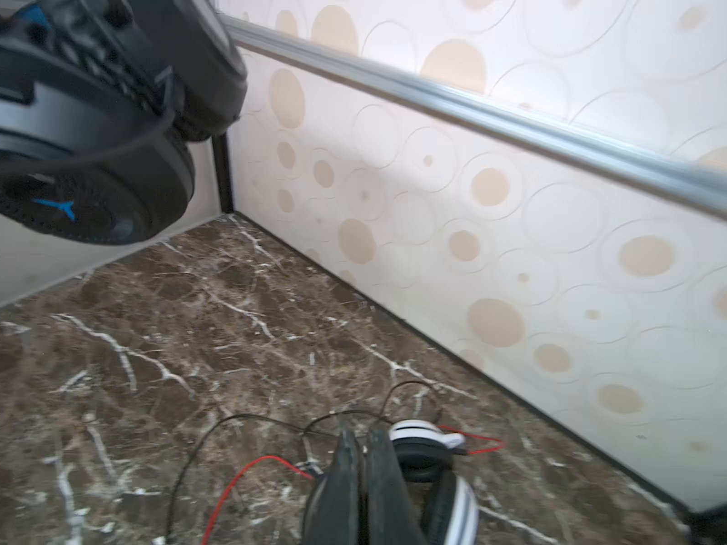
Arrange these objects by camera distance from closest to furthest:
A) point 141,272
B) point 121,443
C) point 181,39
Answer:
point 181,39 → point 121,443 → point 141,272

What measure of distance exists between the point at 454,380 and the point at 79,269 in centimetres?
83.0

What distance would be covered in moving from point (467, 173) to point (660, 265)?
28.4cm

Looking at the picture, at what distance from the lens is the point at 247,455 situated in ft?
1.456

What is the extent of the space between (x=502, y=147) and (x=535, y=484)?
0.493 metres

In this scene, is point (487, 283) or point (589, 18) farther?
point (487, 283)

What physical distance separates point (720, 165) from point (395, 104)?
1.365 feet

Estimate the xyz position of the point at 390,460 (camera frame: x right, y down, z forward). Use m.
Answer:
(0.007, 0.044, 0.078)

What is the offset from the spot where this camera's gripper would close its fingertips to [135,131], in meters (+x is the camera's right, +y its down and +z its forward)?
(-0.100, -0.108, 0.041)

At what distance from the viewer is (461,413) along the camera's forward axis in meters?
0.550

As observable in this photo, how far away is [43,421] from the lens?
43.0 cm

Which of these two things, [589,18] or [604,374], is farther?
[604,374]

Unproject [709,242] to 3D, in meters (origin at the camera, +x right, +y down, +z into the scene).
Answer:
(0.423, -0.035, 0.372)

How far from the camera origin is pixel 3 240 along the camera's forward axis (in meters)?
0.556

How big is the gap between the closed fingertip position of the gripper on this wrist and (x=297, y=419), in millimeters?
445

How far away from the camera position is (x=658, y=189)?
377mm

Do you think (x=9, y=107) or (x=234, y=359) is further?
(x=234, y=359)

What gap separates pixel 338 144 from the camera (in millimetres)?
618

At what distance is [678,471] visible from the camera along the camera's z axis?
0.509m

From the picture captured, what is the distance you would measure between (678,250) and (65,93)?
0.591 m

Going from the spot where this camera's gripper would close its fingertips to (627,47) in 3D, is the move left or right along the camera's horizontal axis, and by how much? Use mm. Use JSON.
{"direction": "right", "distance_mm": 296}

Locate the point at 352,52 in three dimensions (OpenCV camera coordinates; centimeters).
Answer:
(-1.8, -35.2, 51.8)

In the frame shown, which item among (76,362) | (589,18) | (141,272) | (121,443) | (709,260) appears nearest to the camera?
(589,18)

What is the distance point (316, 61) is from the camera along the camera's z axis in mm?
524

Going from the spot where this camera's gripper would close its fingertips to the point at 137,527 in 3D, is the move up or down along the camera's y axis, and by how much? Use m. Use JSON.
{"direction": "down", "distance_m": 0.237}

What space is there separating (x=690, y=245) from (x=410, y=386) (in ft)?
1.443

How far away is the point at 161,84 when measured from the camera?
141 millimetres
